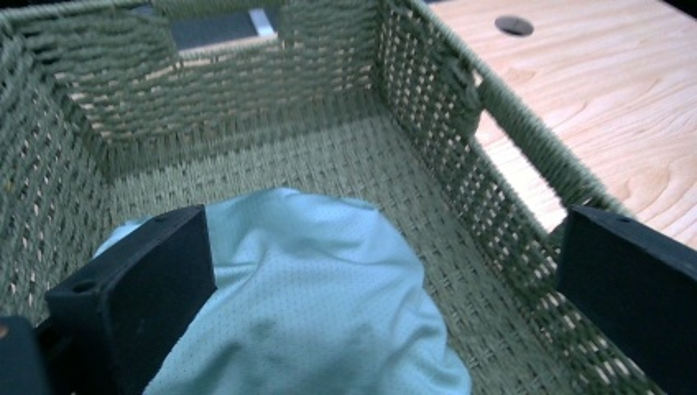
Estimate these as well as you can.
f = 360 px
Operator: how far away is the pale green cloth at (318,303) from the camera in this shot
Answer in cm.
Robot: 15.9 cm.
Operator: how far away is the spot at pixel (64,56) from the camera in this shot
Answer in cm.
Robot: 23.8 cm.
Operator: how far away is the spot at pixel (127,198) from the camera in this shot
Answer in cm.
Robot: 27.7 cm.
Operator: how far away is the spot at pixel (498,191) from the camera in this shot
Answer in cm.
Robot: 22.4 cm.
